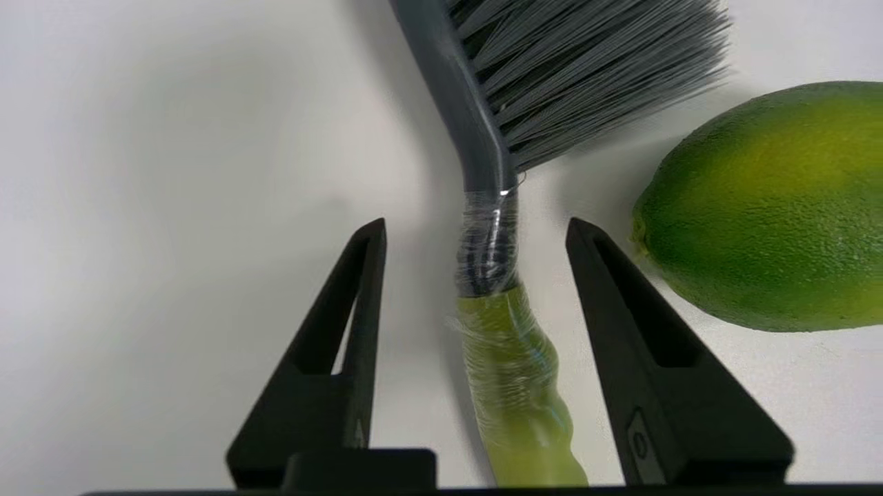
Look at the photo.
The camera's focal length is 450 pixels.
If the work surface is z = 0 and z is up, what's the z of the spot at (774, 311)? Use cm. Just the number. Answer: 5.3
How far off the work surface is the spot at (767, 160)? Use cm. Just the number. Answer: 5.8
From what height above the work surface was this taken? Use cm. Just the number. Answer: 16.3
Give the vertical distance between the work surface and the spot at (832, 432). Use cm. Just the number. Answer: 0.0
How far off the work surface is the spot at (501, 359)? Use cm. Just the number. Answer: 1.7
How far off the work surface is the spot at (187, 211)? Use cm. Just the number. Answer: 0.0
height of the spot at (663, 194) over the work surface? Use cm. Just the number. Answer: 4.3
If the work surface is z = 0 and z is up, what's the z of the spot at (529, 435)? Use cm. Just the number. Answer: 1.5
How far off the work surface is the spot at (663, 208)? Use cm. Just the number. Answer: 4.4
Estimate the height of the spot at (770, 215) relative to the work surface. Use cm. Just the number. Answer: 6.1
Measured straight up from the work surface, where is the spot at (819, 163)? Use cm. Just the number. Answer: 6.3
